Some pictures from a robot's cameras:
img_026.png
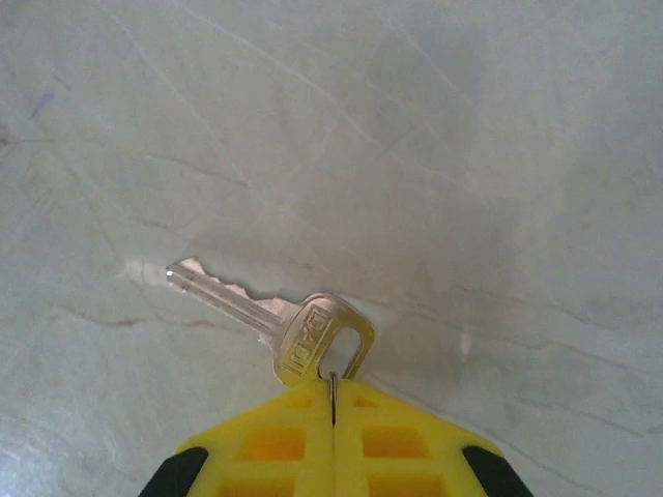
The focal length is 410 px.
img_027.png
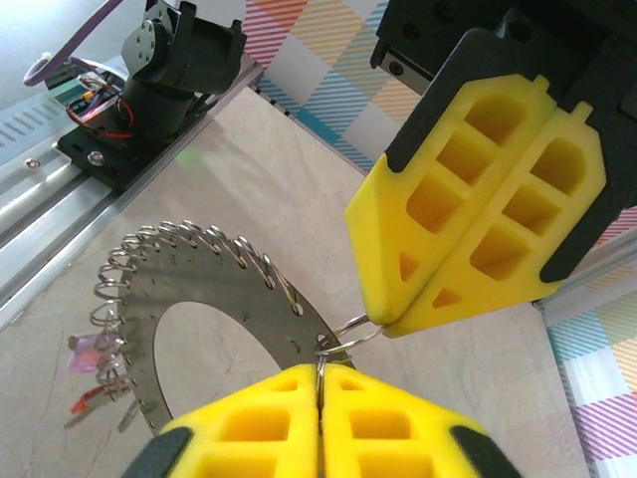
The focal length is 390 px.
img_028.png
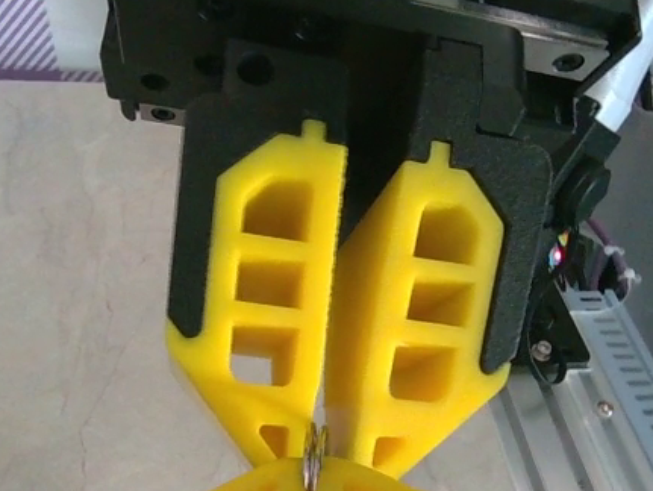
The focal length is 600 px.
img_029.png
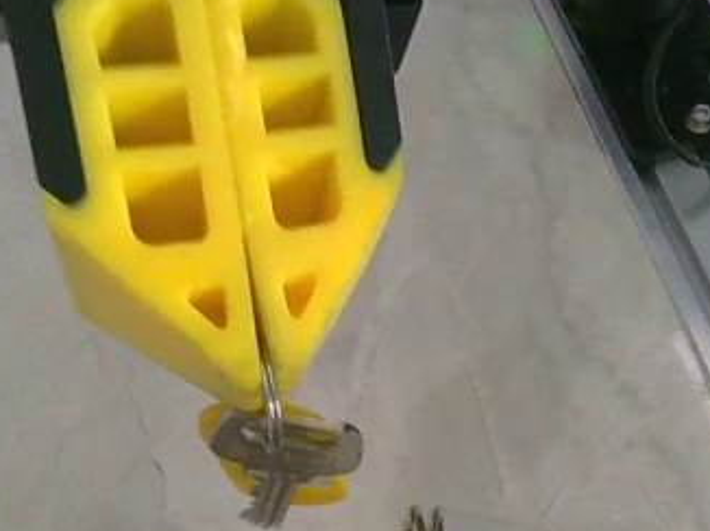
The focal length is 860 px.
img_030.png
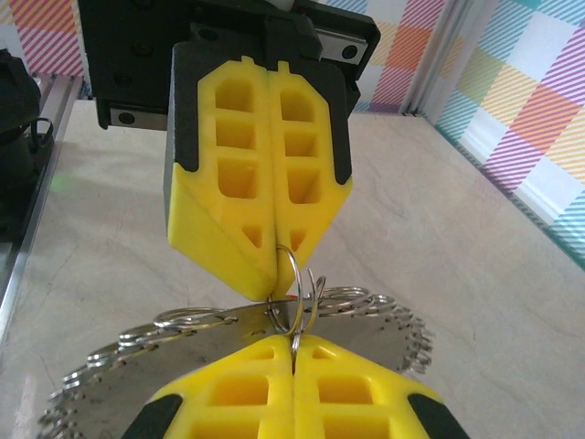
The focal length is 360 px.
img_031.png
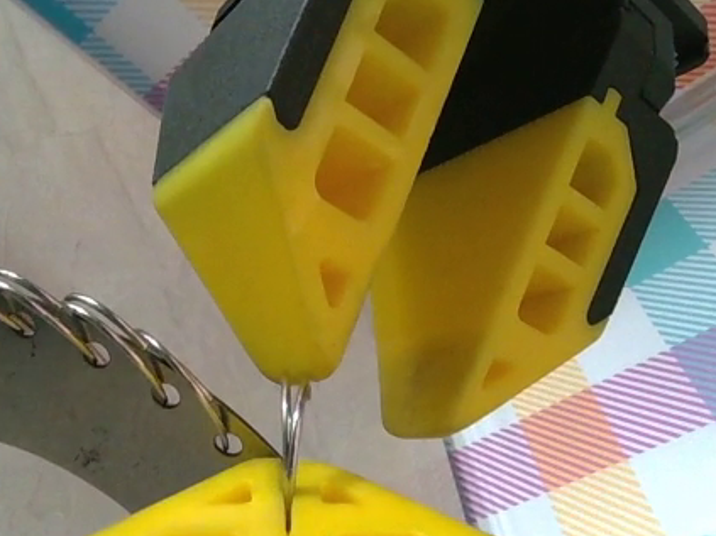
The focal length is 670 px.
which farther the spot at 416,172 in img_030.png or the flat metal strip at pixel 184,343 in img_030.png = spot at 416,172 in img_030.png
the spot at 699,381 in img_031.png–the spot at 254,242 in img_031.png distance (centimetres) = 70.7
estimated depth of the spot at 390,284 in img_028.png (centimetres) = 9.7
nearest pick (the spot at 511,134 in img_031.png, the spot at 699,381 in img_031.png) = spot at 511,134 in img_031.png
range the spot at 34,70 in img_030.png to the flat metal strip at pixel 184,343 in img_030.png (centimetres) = 73.2
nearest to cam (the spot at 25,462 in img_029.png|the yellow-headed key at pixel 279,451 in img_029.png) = yellow-headed key at pixel 279,451 in img_029.png
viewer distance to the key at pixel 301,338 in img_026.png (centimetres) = 10.3
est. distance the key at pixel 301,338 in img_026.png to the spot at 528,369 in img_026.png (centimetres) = 5.5
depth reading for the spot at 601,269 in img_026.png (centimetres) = 8.6
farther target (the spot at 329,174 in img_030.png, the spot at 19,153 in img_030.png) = spot at 19,153 in img_030.png
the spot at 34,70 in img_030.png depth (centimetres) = 62.6
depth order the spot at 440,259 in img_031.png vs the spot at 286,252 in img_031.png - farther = spot at 440,259 in img_031.png
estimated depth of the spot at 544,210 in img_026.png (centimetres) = 8.3
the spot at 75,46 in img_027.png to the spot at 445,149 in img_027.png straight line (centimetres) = 31.9
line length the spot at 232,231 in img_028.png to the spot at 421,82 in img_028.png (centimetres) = 4.0
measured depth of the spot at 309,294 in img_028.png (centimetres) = 9.4
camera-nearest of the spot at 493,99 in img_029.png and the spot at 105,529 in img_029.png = spot at 105,529 in img_029.png
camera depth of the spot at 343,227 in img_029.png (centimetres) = 12.2
